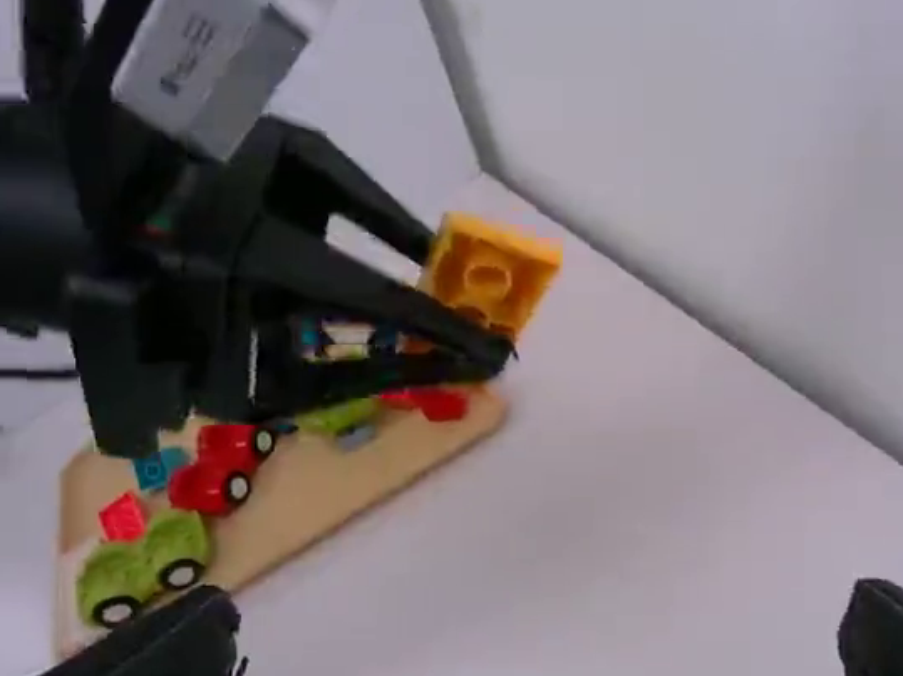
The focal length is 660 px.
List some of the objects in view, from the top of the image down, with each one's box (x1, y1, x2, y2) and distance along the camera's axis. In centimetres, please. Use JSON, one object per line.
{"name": "wooden tray", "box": [54, 390, 506, 658], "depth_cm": 53.3}
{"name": "red toy block", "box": [99, 492, 146, 542], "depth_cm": 54.5}
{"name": "green toy car", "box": [75, 509, 211, 629], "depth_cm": 48.2}

